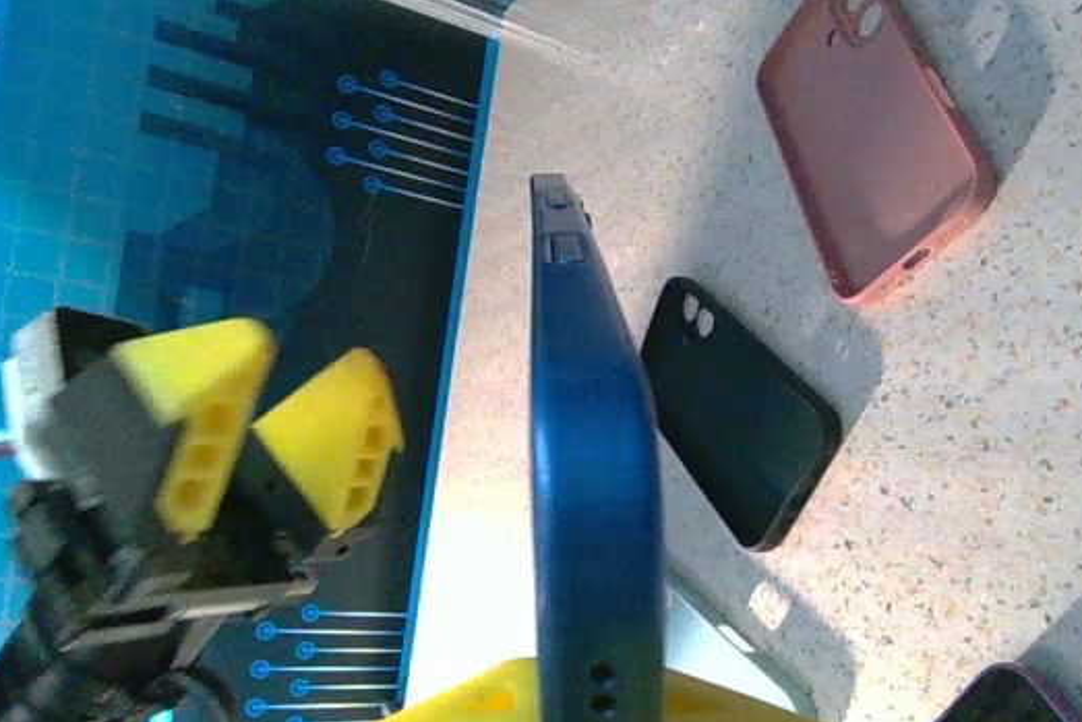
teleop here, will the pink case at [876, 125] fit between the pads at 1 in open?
No
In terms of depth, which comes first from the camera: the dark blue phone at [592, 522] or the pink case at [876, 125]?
The dark blue phone sits closer.
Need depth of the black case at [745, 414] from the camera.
I'd say 37.3 cm.
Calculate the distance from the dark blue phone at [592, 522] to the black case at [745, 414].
Looks like 33.2 cm.
